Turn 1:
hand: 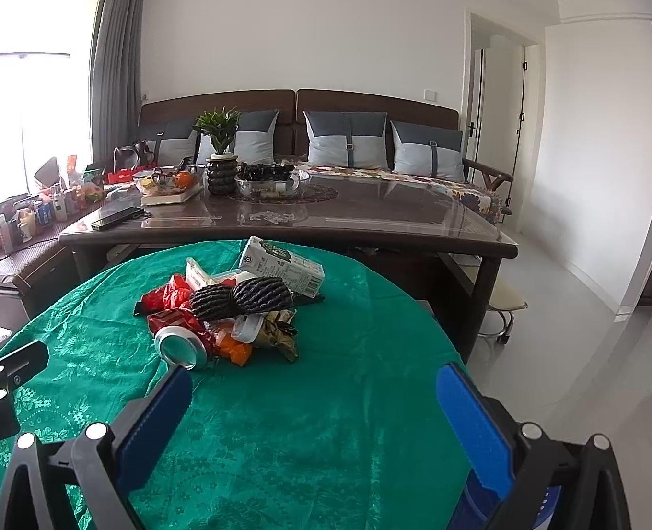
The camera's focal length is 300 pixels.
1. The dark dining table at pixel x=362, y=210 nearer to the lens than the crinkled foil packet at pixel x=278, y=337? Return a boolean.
False
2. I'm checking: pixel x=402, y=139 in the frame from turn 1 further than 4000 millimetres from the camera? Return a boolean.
False
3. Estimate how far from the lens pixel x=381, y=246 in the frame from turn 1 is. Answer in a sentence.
Pixel x=381, y=246 in the frame from turn 1 lies at roughly 675 millimetres from the camera.
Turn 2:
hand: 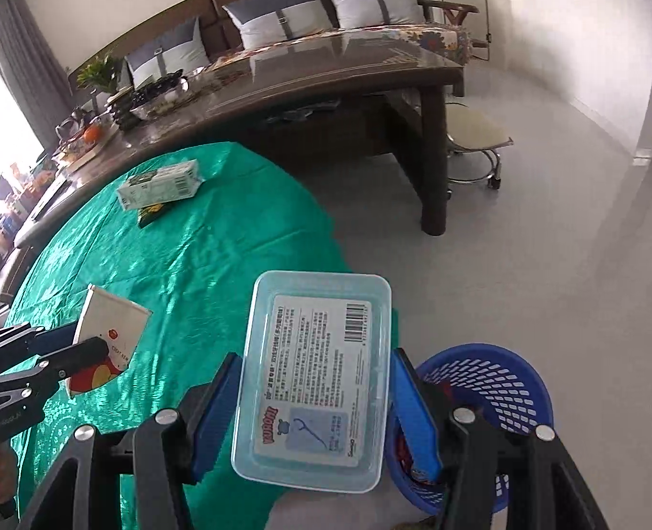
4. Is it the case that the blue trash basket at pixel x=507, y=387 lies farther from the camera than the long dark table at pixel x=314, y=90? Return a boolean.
False
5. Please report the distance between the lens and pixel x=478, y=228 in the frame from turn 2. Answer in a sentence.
Along the camera's viewing axis, pixel x=478, y=228 in the frame from turn 2 is 821 millimetres out.
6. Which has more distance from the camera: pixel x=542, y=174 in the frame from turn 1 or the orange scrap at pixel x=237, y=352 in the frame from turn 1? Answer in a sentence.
In terms of distance to the camera, between the orange scrap at pixel x=237, y=352 in the frame from turn 1 and pixel x=542, y=174 in the frame from turn 1 the larger belongs to pixel x=542, y=174 in the frame from turn 1.
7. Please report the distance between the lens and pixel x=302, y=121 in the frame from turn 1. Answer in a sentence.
Relative to the camera, pixel x=302, y=121 in the frame from turn 1 sits at a depth of 2016 millimetres.
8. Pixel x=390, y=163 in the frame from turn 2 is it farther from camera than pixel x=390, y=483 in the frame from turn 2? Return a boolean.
True
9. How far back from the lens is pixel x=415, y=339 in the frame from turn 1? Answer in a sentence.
Pixel x=415, y=339 in the frame from turn 1 lies at roughly 385 millimetres from the camera.
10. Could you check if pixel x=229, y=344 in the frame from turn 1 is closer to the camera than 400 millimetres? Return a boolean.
True
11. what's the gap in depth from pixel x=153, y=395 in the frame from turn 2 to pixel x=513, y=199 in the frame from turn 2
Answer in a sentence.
Pixel x=513, y=199 in the frame from turn 2 is farther from the camera than pixel x=153, y=395 in the frame from turn 2 by 671 millimetres.
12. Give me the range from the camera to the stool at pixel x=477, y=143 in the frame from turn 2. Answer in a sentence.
The distance from the camera to the stool at pixel x=477, y=143 in the frame from turn 2 comes out to 738 millimetres.
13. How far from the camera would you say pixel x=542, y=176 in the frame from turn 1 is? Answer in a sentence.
The camera is separated from pixel x=542, y=176 in the frame from turn 1 by 2183 millimetres.
